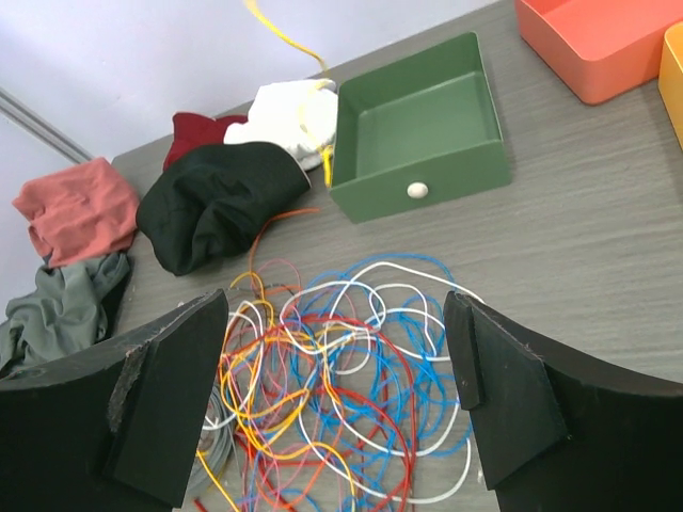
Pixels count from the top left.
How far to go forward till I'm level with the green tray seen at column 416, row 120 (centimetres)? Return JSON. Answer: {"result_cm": 39.9}
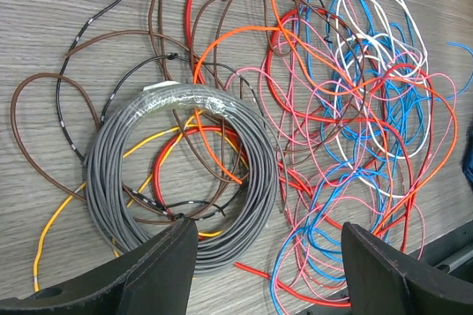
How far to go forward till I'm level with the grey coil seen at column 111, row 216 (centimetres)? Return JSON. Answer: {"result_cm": 2.3}
